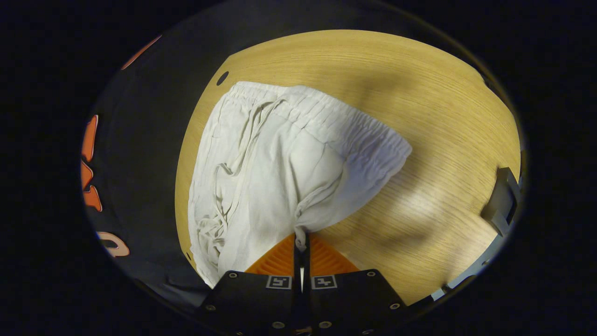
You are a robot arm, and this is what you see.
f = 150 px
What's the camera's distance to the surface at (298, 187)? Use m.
about 0.135 m
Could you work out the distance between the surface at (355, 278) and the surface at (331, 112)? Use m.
about 0.144 m
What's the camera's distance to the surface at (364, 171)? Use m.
about 0.107 m
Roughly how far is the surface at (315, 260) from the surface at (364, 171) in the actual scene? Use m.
about 0.083 m
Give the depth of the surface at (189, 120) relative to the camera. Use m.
about 0.399 m
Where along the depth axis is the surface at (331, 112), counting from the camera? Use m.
about 0.124 m
